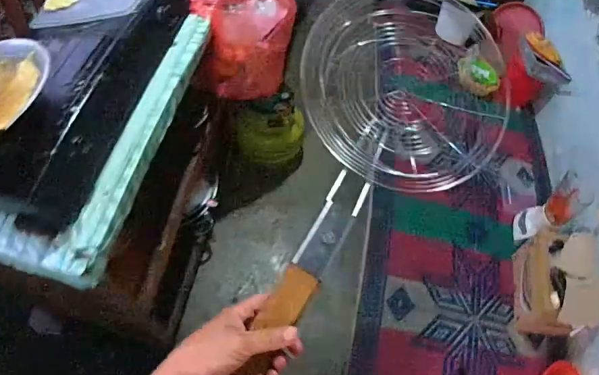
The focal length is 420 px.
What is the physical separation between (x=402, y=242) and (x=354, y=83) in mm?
1057

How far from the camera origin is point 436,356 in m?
1.23

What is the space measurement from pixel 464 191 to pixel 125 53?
1361mm

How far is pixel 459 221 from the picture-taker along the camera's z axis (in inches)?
60.56

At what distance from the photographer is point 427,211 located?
1.55m

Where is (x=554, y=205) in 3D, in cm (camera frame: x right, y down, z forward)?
(95.5, 3.4, 133.5)

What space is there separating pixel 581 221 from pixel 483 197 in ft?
1.54

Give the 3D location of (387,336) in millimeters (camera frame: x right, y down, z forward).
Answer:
(296, 469, 1264)

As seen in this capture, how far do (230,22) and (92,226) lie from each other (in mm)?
671

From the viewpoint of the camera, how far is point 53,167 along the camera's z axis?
0.64m

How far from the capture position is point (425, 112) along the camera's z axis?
1.716 feet

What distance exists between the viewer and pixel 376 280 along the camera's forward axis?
1382mm

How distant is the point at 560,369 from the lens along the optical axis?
43.46 inches

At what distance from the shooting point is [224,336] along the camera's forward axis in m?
0.33

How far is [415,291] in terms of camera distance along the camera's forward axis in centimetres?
135.6

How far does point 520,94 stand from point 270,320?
75.90 inches

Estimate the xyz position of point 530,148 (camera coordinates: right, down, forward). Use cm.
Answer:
(111.9, -21.7, 177.2)
